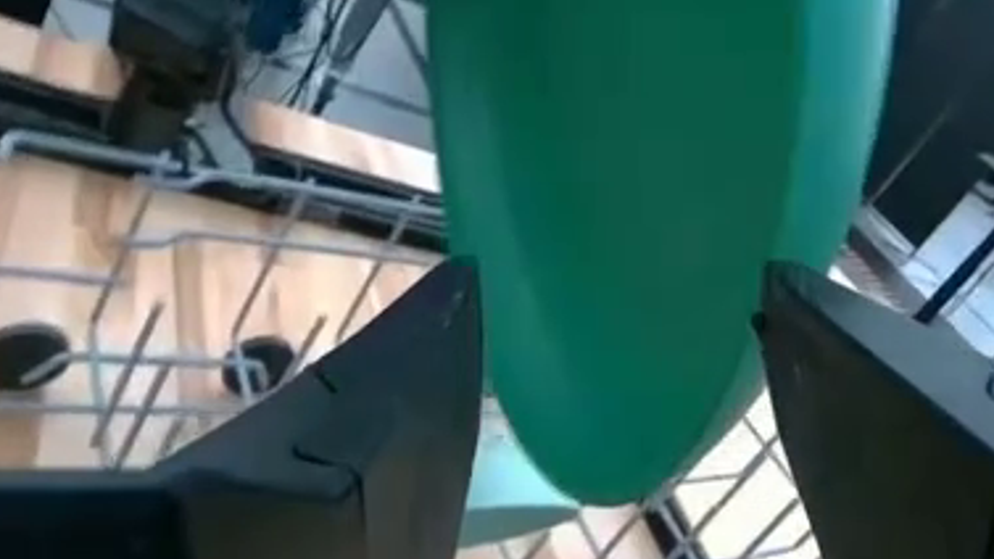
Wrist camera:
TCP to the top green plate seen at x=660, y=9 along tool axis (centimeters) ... 12.3
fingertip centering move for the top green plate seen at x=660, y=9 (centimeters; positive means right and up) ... (1.8, 1.4)
